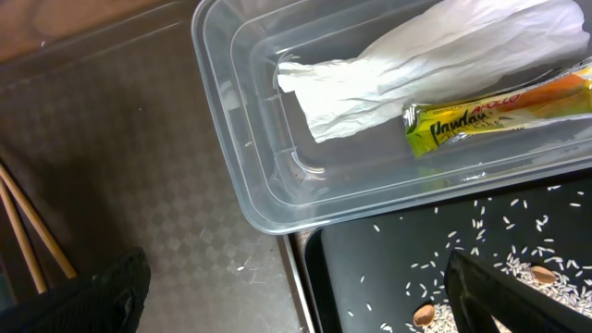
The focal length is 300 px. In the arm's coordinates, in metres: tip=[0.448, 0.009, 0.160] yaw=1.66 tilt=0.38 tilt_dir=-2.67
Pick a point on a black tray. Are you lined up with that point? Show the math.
Black tray: at (350, 251)
Where the gripper would land: (311, 222)
Offset right in the picture: about 0.025 m
Offset up in the picture: about -0.051 m
Picture right, in the arm's axes = (cos(yaw), sin(yaw)) = (cos(1.66), sin(1.66)) = (-0.089, 0.996)
Picture up, in the arm's axes = (-sin(yaw), cos(yaw)) = (-0.996, -0.089)
Move = offset right * picture right + offset up * picture up = 0.025 * (-0.089, 0.996) + (-0.051) * (-0.996, -0.089) = (0.049, 0.029) m
New position = tip + move = (0.448, 0.009) + (0.049, 0.029) = (0.497, 0.038) m
Length of the move = sqrt(0.049^2 + 0.029^2) = 0.057 m
Lined up (within 0.02 m)? 0.057 >= 0.02, so no
